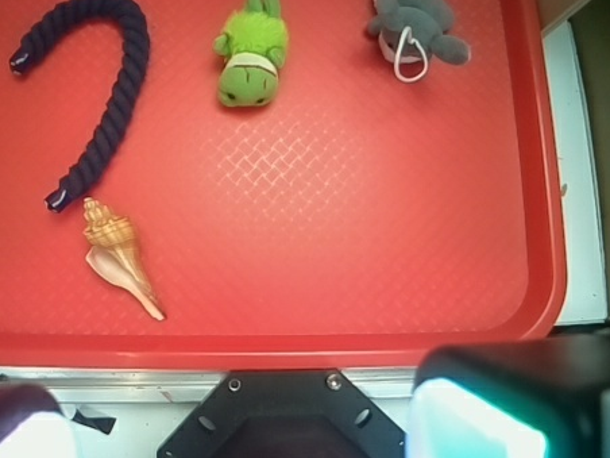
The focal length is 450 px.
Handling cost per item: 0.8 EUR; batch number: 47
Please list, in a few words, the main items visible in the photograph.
Rope, shell, two plush toys, tray
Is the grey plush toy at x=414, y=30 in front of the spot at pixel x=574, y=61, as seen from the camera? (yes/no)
yes
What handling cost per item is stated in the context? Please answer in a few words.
0.8 EUR per item
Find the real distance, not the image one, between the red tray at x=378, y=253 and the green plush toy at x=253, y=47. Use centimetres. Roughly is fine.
15 cm
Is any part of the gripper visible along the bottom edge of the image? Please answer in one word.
Yes
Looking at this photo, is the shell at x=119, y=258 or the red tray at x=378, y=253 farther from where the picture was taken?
the red tray
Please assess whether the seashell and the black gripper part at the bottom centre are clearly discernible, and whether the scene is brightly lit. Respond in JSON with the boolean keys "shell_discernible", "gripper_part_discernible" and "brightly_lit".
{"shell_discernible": true, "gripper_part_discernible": true, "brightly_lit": true}
